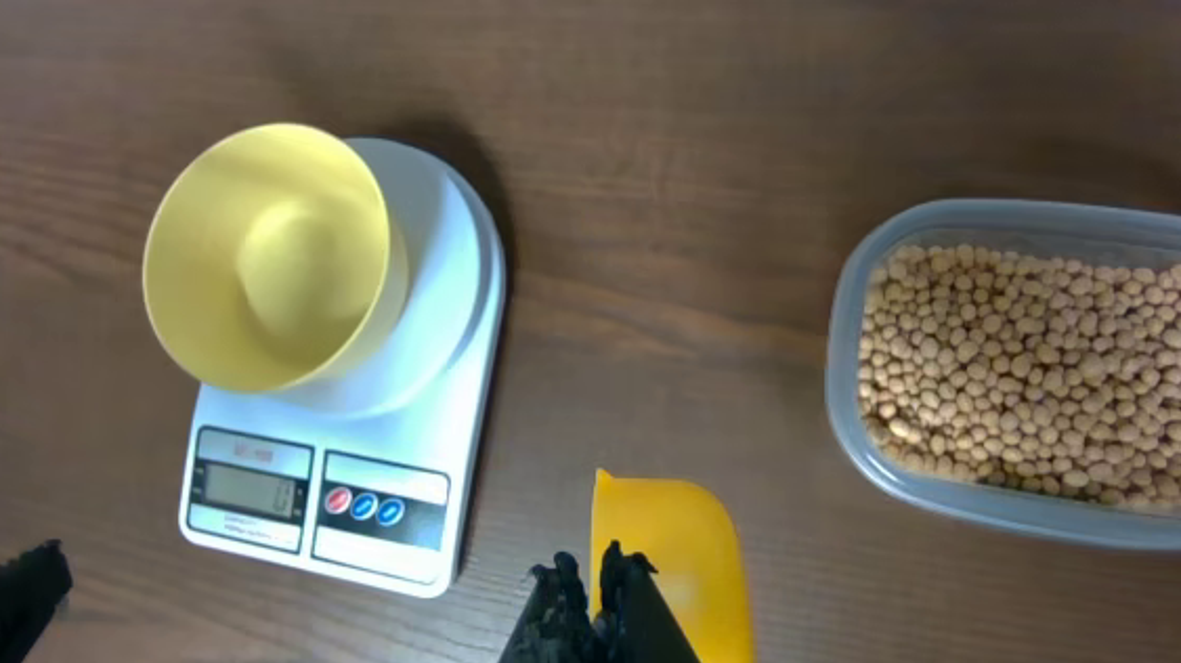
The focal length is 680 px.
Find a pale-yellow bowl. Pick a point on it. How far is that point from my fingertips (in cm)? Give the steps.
Where the fingertips would meet: at (572, 624), depth: about 9.5 cm
Pale-yellow bowl: at (275, 263), depth: about 33.9 cm
Forward = object depth - fingertip depth = 33.9 - 9.5 = 24.4 cm
Right of the fingertips: about -14.9 cm
Down from the fingertips: about -9.0 cm
Straight-line distance = sqrt(forward^2 + right^2 + down^2) = sqrt(24.4^2 + (-14.9)^2 + (-9.0)^2) = 30.0 cm
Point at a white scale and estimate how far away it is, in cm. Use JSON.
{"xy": [332, 462], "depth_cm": 33.9}
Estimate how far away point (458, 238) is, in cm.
32.5
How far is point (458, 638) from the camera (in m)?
0.34
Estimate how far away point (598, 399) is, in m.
0.34
